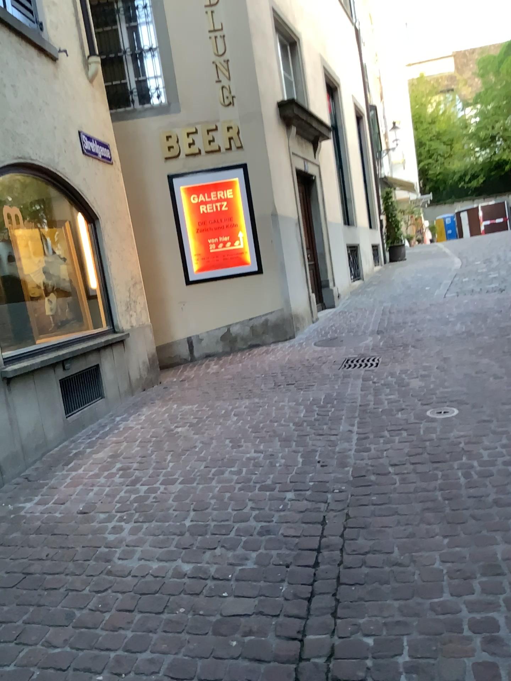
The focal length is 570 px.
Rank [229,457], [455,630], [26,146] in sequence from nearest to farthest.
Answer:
[455,630], [229,457], [26,146]

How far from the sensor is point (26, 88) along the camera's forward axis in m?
4.36

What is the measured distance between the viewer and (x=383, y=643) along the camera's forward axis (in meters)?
1.83

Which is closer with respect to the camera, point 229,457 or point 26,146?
point 229,457

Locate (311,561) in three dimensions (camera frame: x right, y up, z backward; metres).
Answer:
(0.23, -0.94, -2.34)

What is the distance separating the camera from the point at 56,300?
4602 millimetres

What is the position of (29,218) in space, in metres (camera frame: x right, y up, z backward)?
(-1.72, 0.88, -4.34)

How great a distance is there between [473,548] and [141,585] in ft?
4.39

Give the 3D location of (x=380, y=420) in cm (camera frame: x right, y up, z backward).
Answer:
(87, -60, -394)

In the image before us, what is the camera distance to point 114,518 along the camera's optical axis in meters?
2.90

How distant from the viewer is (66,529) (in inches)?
112

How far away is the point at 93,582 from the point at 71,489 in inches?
41.4

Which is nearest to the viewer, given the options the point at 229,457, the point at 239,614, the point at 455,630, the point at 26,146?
the point at 455,630

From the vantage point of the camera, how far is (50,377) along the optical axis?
4211 millimetres

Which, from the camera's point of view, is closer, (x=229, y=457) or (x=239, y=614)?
(x=239, y=614)

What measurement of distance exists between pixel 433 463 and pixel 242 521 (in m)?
1.11

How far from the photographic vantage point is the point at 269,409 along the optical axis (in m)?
4.53

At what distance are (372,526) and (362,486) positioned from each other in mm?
418

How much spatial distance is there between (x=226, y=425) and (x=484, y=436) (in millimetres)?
1809

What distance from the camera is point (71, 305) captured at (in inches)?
189

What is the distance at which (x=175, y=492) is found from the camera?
10.3ft

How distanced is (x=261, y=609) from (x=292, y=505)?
0.79 m
